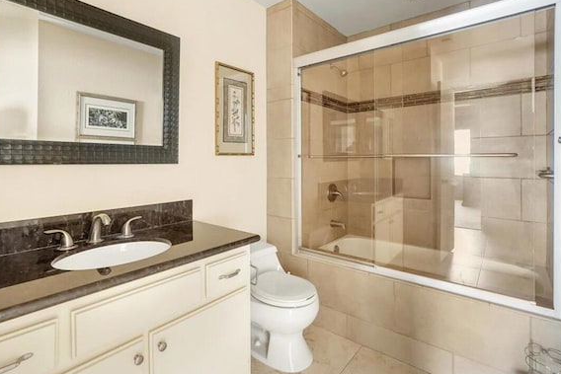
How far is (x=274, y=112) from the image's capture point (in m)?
2.37

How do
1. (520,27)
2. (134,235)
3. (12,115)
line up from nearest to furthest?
(12,115) → (134,235) → (520,27)

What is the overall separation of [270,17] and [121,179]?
5.78 ft

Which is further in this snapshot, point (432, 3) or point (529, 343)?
point (432, 3)

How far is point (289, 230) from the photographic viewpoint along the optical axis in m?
2.33

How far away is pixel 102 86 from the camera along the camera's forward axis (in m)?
1.37

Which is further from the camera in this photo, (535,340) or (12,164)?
(535,340)

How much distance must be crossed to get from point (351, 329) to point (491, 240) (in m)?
1.28

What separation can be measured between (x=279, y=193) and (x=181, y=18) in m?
1.40

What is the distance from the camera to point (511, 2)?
149 centimetres

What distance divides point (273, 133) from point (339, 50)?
2.62ft

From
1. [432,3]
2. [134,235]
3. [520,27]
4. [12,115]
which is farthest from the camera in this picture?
[432,3]

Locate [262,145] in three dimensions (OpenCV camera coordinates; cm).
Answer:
(-15, -35, 238)

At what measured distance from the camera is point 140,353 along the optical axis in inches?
39.7

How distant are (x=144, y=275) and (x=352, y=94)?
7.22 feet

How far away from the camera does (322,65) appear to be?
2.28 metres

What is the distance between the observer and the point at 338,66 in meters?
2.31

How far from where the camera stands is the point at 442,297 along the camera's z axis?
169 centimetres

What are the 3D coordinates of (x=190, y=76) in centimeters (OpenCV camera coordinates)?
(-57, -70, 179)

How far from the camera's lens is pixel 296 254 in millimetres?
2314

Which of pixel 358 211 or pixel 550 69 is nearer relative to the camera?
pixel 550 69

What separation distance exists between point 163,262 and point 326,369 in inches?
51.3

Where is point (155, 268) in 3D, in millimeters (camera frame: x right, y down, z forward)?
(-436, 285, 1000)
